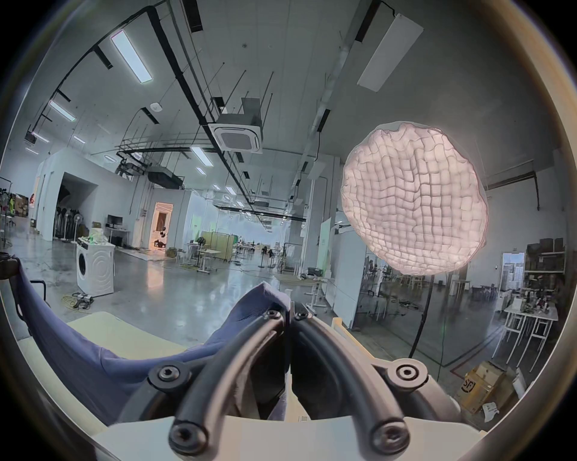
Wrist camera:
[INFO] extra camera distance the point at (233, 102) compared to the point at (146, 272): 0.53 m.
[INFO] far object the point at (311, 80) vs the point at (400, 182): The point at (311, 80).
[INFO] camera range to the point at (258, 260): 7.08 m.
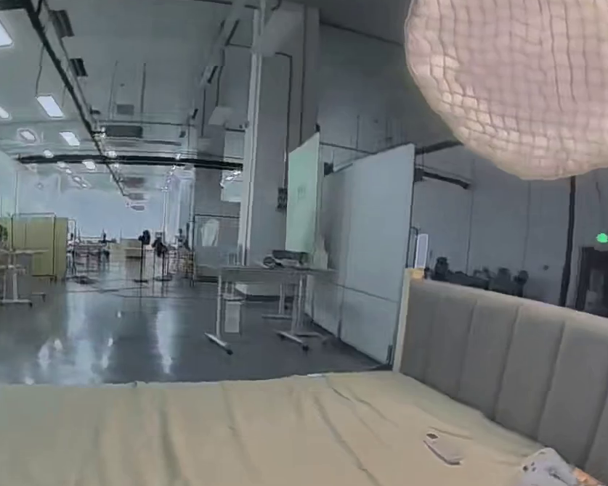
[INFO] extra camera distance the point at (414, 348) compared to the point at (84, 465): 0.81 m.
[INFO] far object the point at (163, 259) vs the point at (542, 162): The point at (163, 259).
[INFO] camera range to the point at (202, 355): 3.21 m.
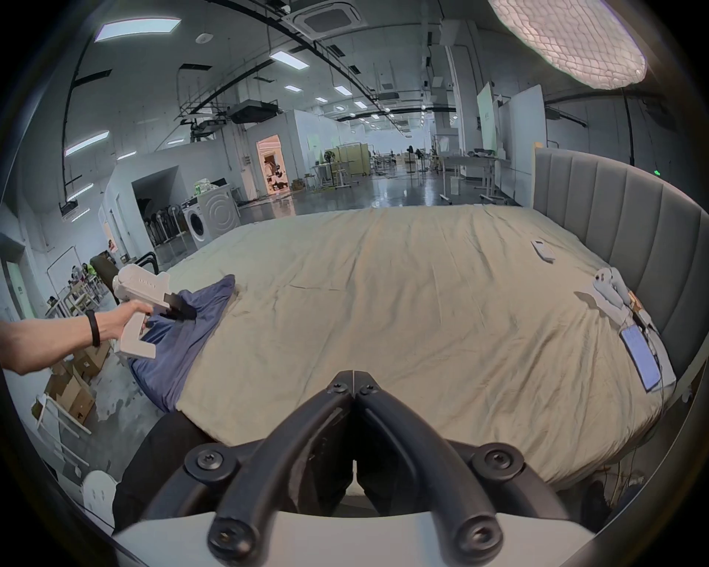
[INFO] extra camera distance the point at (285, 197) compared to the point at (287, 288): 5.42 m.
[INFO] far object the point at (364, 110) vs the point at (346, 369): The point at (364, 110).
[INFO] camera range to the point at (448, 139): 5.32 m.
